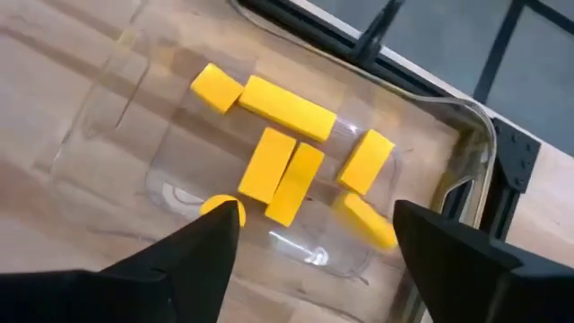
Question: Quick check: width of the small yellow block at column 218, row 89, in cm? Round it. Number only.
Answer: 4

Question: How much does the yellow bar at column 357, row 174 measure along its longest side, in cm? Round it. Number only.
Answer: 6

Question: teleop here, will the yellow bar at column 357, row 174 fit between the pads at 1 centimetre open?
Answer: No

Question: Please report the distance between the lens and the small yellow block at column 218, row 89. (Unit: cm) Round it. Number only.
Answer: 26

